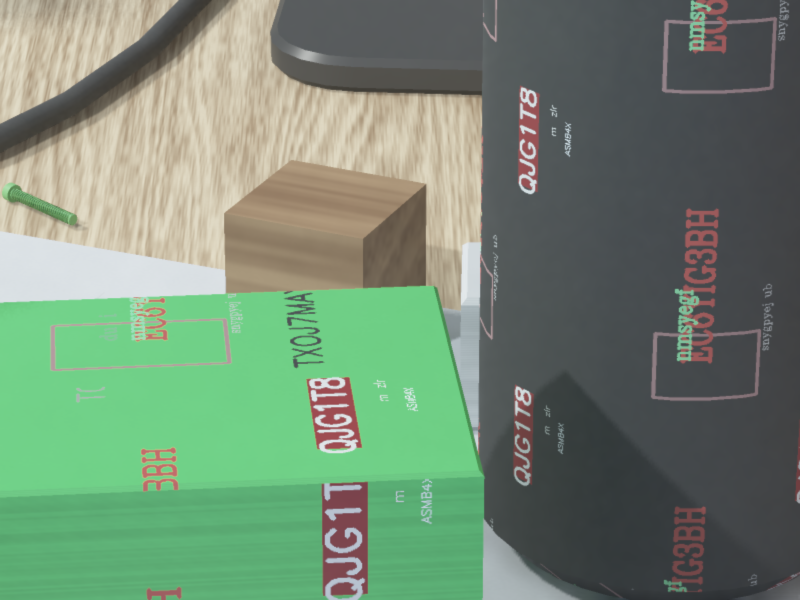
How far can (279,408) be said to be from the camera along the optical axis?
22.34 inches

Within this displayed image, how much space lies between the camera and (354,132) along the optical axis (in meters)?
0.892

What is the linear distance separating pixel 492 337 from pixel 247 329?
8.1 centimetres

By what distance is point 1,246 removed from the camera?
82.2 centimetres

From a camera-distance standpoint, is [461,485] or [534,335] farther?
[534,335]

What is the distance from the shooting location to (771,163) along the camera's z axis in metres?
0.621

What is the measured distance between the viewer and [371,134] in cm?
89.1

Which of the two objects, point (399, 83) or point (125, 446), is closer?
point (125, 446)

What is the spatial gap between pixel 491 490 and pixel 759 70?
11.3 cm

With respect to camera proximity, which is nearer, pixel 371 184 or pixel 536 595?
pixel 536 595

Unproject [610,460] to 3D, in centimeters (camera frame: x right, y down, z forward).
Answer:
(4.0, 3.1, 64.8)

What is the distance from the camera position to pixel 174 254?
0.820 m

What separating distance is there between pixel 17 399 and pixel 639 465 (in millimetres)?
135

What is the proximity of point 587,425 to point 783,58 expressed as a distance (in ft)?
0.273

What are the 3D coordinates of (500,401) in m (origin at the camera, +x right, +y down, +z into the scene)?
(0.020, 0.020, 0.664)

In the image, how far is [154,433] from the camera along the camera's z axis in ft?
1.834

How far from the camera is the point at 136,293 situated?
79.7cm
